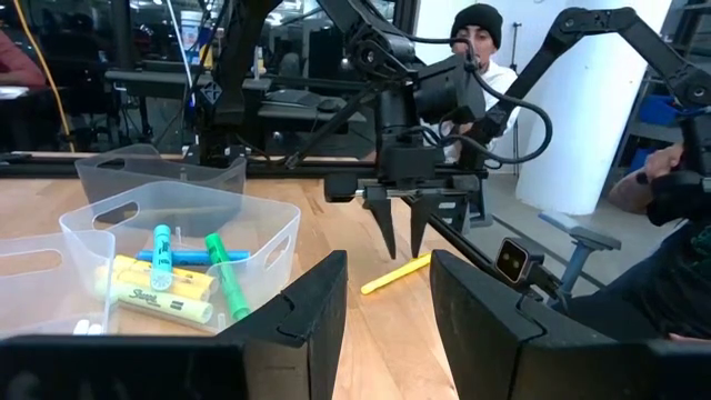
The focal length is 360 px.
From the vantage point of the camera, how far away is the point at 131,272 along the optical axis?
35.8cm

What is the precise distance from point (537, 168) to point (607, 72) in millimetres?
767

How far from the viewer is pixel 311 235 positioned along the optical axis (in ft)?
1.76

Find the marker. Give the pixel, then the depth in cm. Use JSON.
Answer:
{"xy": [396, 272], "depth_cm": 44.6}

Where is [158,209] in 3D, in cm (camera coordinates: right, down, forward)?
(-25.1, 0.8, 44.8)

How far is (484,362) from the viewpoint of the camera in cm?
7.5

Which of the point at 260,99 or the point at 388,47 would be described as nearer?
the point at 388,47

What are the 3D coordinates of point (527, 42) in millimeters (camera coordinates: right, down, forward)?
(1309, -1247, 2777)

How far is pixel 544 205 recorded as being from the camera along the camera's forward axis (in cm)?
278.0

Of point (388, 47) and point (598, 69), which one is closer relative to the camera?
point (388, 47)

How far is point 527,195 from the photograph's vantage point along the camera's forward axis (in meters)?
2.88

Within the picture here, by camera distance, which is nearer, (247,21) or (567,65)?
(247,21)

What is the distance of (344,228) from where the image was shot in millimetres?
568

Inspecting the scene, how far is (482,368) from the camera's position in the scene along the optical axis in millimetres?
76

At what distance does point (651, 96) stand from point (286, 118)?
305.7 centimetres

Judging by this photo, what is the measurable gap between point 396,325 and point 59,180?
2.132 feet

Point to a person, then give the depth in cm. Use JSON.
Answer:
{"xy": [479, 32], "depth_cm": 130.5}

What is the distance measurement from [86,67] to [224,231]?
293.9 centimetres

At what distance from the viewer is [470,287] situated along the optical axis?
8.2cm
